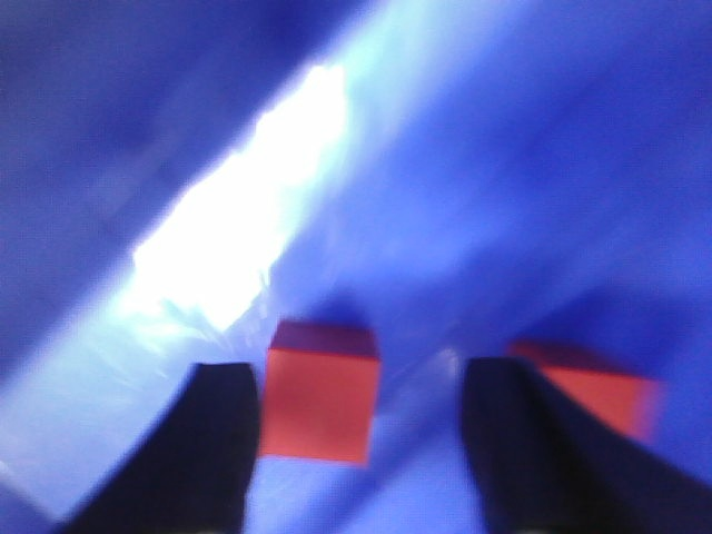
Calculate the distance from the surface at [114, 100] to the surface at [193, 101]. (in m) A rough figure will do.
My estimate is 0.03 m.
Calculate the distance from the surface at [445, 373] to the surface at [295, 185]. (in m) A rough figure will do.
My estimate is 0.10 m.
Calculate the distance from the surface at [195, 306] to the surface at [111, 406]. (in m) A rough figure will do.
My estimate is 0.05 m.
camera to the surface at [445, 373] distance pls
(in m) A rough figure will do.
Maybe 0.22 m.
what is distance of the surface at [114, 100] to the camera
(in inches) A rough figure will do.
Around 7 in.
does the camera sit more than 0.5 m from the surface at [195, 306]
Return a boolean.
false
